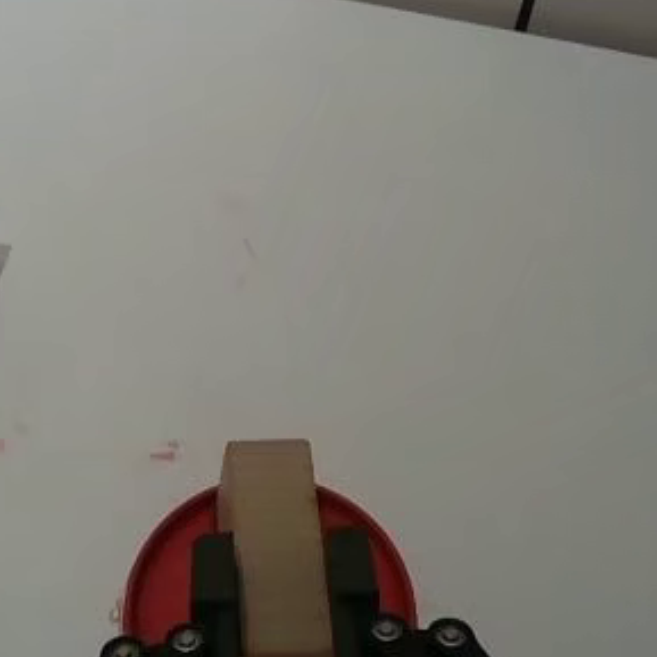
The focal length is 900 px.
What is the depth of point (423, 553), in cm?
22.0
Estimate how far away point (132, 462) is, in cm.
23.0
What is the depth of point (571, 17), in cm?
36.6
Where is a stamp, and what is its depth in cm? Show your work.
Pixel: (271, 492)
Opposite edges: (239, 569), (323, 562)
Size in pixels = sqrt((323 - 239)^2 + (569 - 562)^2) = 84 px
Physical size ≈ 1.6 cm
Depth = focal length * physical size / size in pixels = 900 * 1.6 / 84 = 17.1 cm
